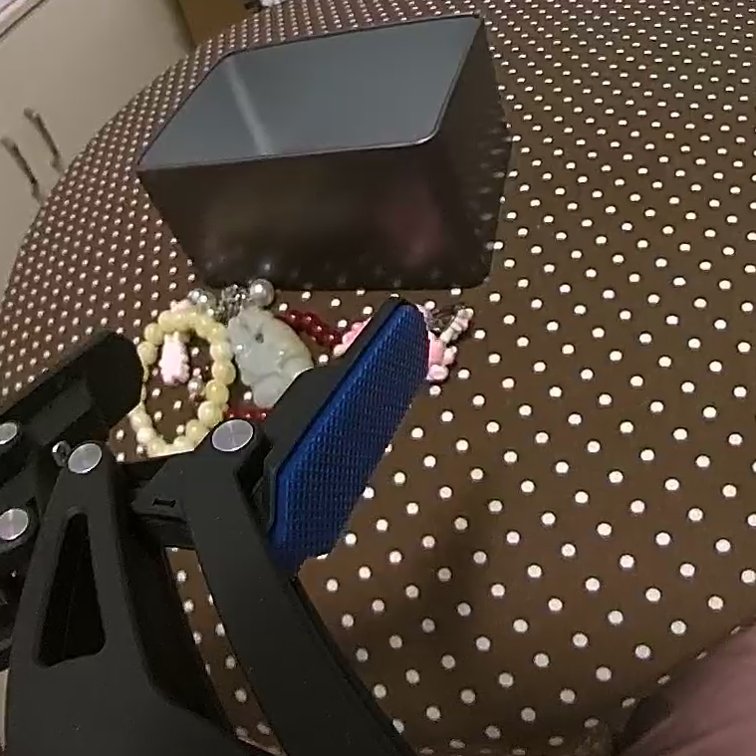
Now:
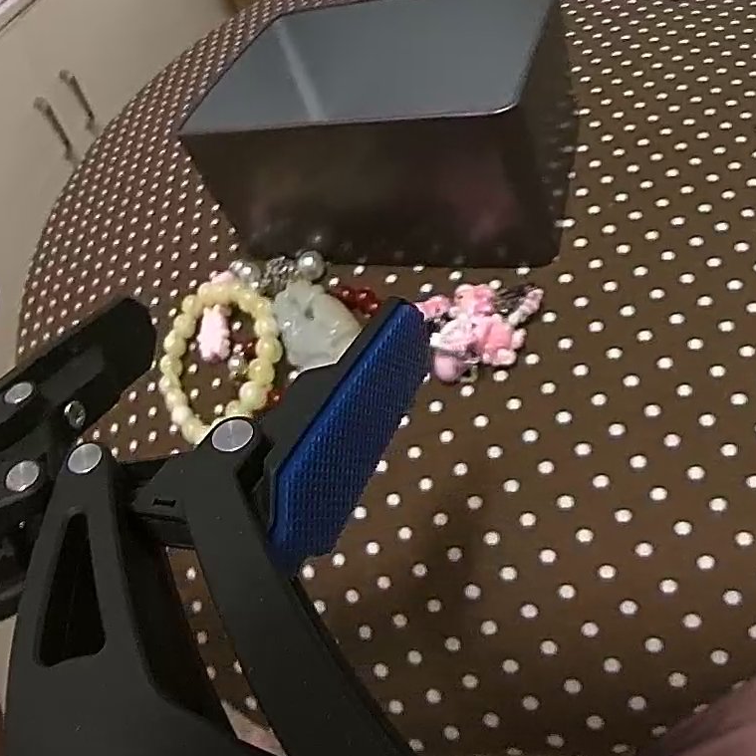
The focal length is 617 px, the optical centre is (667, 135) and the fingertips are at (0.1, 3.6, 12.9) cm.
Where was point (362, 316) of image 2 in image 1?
[307, 338]
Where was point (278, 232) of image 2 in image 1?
[231, 262]
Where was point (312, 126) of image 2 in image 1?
[259, 160]
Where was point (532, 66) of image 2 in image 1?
[452, 98]
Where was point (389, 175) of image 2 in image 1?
[334, 205]
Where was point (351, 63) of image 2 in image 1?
[296, 98]
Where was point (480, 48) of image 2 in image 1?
[409, 81]
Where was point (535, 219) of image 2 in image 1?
[464, 243]
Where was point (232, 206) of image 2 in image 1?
[188, 239]
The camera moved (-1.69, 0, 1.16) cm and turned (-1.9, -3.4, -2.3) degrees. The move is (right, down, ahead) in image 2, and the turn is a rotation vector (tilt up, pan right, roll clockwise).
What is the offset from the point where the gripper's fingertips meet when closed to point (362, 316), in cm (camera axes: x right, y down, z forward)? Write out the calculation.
Same point in image 1: (307, 338)
Lens distortion: too large to triangulate
Estimated depth ≈ 19.9 cm
Right of the camera ≈ -11.2 cm
Down from the camera ≈ 6.7 cm
Offset = (right, down, depth) − fingertips = (-11.2, 6.7, 19.9) − (0.1, 3.6, 12.9) = (-11.3, 3.1, 7.0) cm
Would closing now pinch that exact spot? no
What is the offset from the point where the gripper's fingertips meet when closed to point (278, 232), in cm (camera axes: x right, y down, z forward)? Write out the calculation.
Same point in image 1: (231, 262)
Lens distortion: too large to triangulate
Estimated depth ≈ 21.0 cm
Right of the camera ≈ -15.6 cm
Down from the camera ≈ 3.9 cm
Offset = (right, down, depth) − fingertips = (-15.6, 3.9, 21.0) − (0.1, 3.6, 12.9) = (-15.7, 0.3, 8.1) cm
Would closing now pinch that exact spot? no
